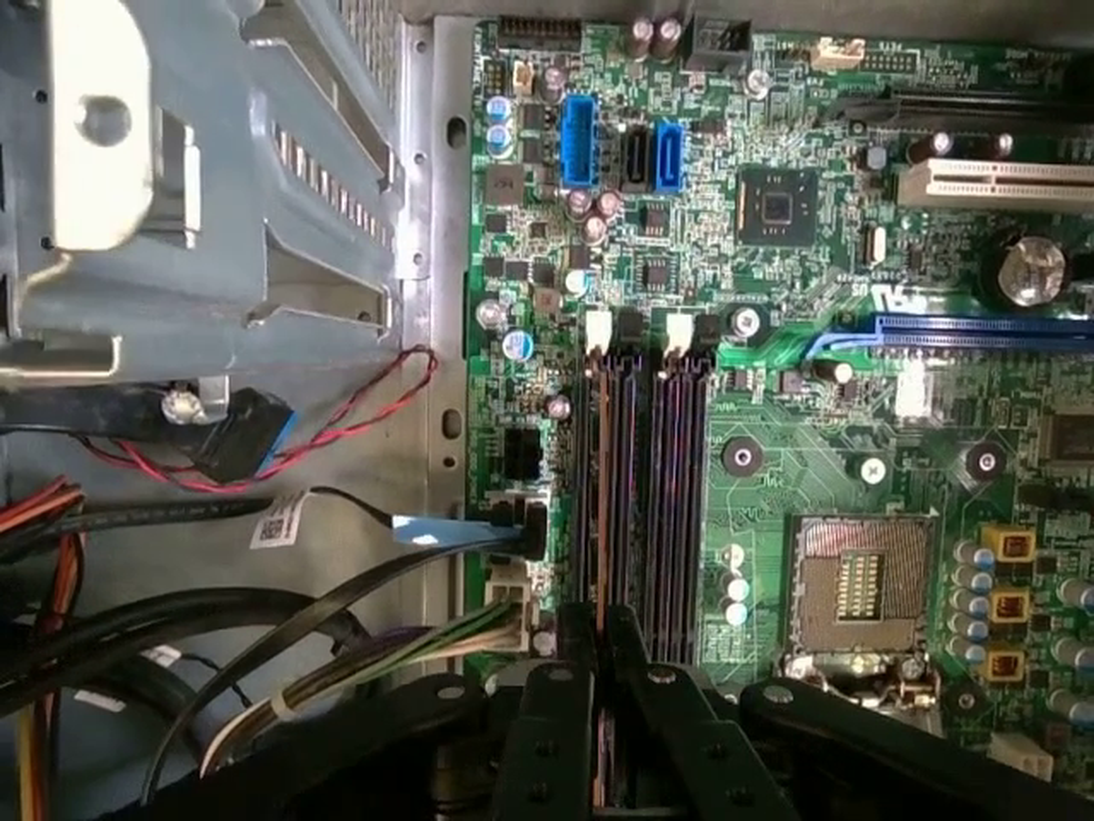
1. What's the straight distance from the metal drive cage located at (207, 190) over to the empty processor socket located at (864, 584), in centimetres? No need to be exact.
approximately 20 cm
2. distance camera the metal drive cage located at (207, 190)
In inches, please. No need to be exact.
approximately 3 in
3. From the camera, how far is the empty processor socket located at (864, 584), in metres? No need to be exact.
approximately 0.20 m
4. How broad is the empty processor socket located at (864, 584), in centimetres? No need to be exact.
approximately 4 cm
